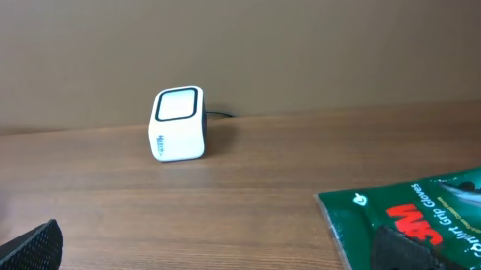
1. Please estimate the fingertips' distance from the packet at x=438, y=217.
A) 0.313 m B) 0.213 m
A)
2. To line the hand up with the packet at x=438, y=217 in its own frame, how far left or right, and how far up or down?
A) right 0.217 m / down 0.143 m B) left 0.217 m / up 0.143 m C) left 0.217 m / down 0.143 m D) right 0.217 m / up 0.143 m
A)
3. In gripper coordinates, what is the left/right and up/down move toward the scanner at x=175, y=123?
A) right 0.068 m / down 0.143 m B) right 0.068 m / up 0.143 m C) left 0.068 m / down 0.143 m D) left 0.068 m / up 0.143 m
C)
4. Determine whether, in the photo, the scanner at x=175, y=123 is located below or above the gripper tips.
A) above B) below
A)
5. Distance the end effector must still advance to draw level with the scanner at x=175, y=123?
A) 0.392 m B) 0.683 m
A)
